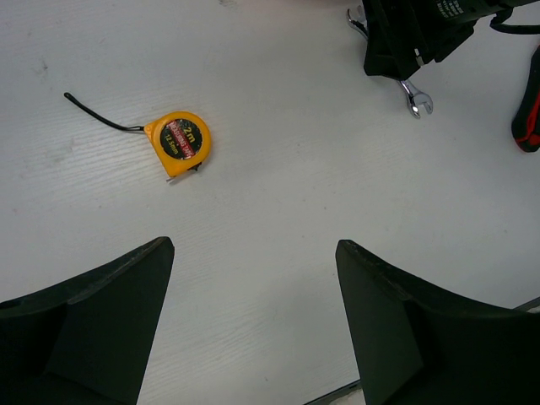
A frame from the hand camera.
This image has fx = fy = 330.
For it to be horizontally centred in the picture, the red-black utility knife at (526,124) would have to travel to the left.
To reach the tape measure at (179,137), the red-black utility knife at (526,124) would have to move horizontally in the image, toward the left.
